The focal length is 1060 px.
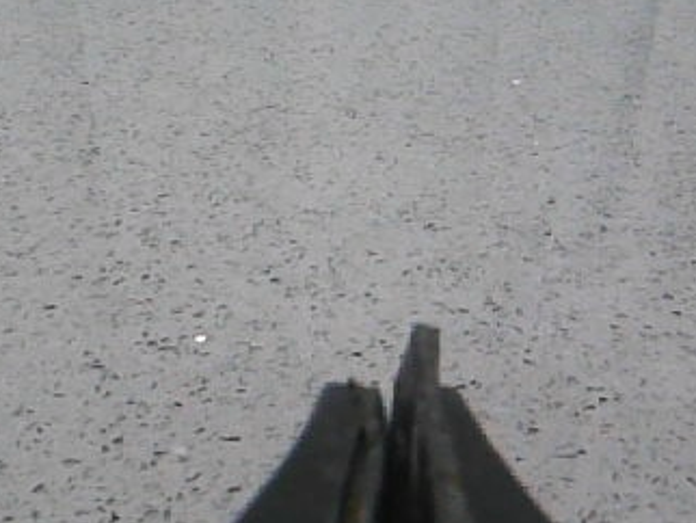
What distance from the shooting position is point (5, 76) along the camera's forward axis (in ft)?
1.271

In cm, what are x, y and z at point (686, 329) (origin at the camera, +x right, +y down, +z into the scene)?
(8.2, 1.7, 25.5)

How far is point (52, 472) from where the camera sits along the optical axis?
0.211 meters

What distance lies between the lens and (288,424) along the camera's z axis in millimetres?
223

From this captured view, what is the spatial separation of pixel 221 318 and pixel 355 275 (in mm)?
38

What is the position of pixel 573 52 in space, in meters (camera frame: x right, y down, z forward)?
(0.092, -0.085, 0.425)

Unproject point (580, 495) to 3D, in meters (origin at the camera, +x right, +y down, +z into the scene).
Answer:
(0.045, 0.045, 0.206)

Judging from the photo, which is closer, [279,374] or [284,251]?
[279,374]

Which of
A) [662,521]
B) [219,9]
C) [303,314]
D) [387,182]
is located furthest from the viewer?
[219,9]

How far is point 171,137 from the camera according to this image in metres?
0.345

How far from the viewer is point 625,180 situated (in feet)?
1.067

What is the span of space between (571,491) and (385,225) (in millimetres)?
111

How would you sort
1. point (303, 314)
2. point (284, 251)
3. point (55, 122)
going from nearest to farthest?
point (303, 314) → point (284, 251) → point (55, 122)

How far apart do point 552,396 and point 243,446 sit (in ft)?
0.223

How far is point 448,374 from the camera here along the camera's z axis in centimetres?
23.8

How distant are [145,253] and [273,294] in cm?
4.0

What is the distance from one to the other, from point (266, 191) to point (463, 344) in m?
0.092

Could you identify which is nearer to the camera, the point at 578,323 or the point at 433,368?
the point at 433,368

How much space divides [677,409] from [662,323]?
0.110 feet

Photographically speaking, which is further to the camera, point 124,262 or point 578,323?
point 124,262

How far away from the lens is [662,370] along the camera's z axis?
0.241 metres

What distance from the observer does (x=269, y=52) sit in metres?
0.416

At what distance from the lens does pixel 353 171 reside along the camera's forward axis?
0.326 meters
